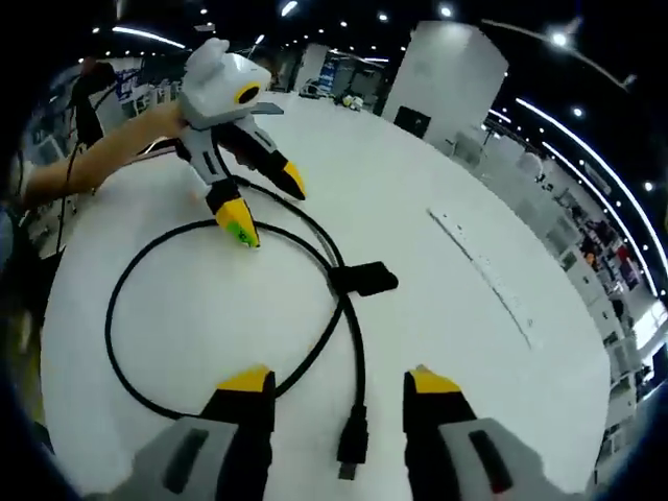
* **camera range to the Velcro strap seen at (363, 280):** 8.3 inches
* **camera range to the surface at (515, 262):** 13.4 inches
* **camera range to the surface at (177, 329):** 5.1 inches
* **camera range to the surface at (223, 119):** 6.2 inches
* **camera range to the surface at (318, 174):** 13.4 inches
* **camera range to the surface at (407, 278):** 8.9 inches
